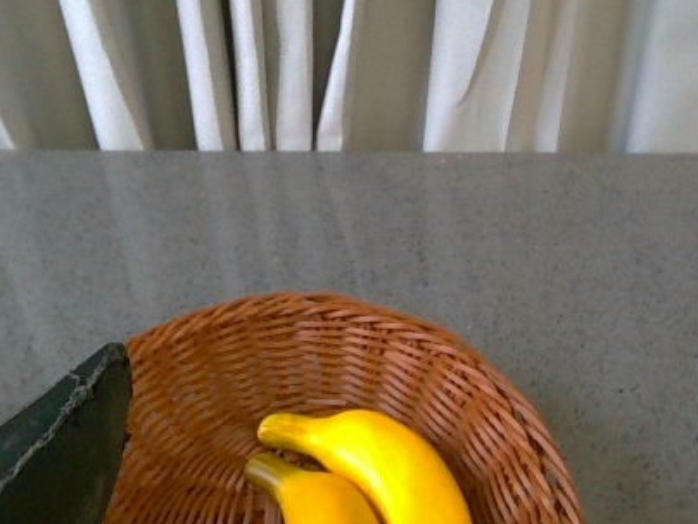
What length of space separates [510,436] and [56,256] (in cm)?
37.5

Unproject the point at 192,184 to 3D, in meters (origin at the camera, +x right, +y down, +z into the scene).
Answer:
(-0.137, -0.069, 0.603)

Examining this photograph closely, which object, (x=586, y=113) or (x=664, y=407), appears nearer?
(x=664, y=407)

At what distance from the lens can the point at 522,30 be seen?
536 mm

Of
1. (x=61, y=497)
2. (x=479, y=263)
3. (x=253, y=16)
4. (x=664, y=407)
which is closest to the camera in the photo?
(x=61, y=497)

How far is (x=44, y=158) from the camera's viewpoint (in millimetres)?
652

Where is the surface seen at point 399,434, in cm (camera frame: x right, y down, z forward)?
(2.3, 7.9, 32.2)

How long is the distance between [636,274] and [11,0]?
1.898 ft

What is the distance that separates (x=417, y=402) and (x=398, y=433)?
0.116 ft

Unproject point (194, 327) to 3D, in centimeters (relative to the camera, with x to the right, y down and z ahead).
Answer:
(-8.0, 3.3, 36.0)

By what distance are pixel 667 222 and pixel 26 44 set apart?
1.929 feet

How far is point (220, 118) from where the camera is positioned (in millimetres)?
631

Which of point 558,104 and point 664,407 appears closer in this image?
point 664,407

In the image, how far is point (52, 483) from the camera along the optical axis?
3.13 inches

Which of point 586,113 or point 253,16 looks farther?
point 586,113

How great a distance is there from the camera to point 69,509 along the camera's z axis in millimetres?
84

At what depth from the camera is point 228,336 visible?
366mm

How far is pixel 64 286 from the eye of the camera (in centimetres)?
49.6

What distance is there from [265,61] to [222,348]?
0.314 meters

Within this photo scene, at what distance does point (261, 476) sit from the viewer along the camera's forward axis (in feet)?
1.090

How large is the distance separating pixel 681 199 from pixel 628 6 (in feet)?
0.553

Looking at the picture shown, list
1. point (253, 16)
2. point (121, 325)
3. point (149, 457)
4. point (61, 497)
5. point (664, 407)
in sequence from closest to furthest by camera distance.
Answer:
point (61, 497)
point (149, 457)
point (664, 407)
point (121, 325)
point (253, 16)

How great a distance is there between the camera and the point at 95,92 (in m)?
0.622
